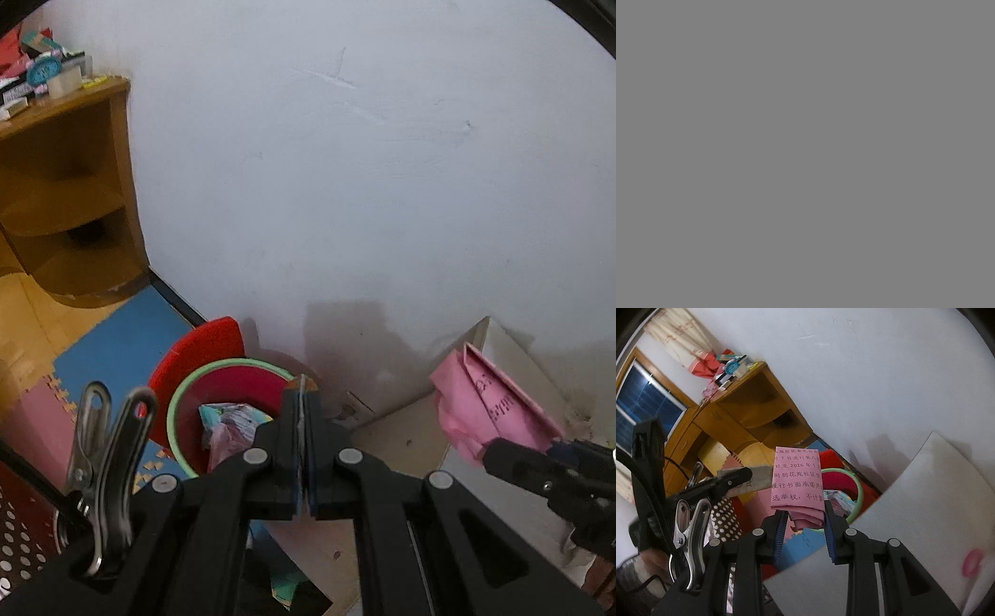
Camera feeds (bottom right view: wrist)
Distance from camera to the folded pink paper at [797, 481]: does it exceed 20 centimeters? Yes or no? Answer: no
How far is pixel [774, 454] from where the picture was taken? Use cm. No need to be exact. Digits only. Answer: 143
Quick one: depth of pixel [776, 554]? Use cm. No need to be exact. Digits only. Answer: 7
